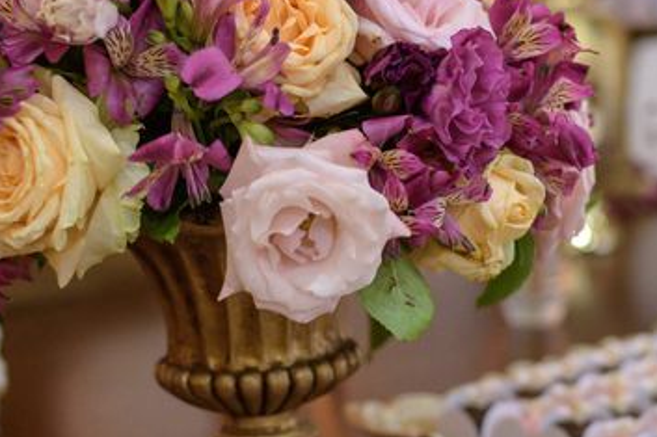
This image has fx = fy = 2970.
Query: Measure longest side of the purple carnation @ column 471, row 101. [metres]
Result: 0.06
Query: need distance the purple carnation @ column 471, row 101 to the gold urn vase @ column 255, row 428
[metres]
Result: 0.21
